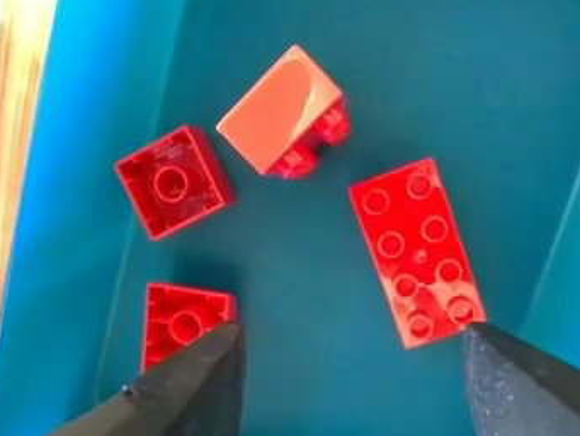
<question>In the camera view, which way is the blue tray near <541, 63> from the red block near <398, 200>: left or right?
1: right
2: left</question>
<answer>1</answer>
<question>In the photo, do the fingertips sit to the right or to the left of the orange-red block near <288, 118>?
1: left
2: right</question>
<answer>2</answer>
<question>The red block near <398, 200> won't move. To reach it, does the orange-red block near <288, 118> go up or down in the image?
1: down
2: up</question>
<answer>1</answer>
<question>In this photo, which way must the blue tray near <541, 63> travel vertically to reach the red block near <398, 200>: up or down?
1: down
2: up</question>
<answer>1</answer>
